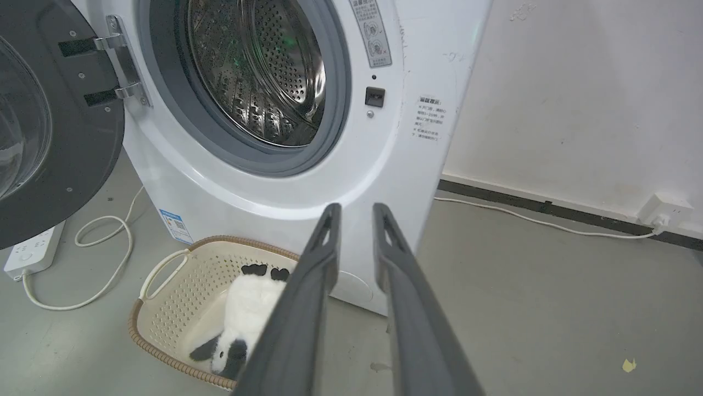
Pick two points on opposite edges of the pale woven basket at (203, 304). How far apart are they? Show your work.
Physical span ~ 25.0 cm
Opposite edges: (173, 366), (238, 237)
Span in the image = sqrt((238 - 173)**2 + (366 - 237)**2) = 144 px
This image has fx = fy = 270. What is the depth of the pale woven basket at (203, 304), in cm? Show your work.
Distance from the camera = focal length * physical span / span in the image = 270 * 25.0 / 144 = 46.9 cm
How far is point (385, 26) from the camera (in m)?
0.275
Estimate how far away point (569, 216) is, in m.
0.848
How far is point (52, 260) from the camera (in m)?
0.684
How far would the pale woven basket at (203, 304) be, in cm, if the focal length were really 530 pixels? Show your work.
Distance from the camera = focal length * physical span / span in the image = 530 * 25.0 / 144 = 92.0 cm
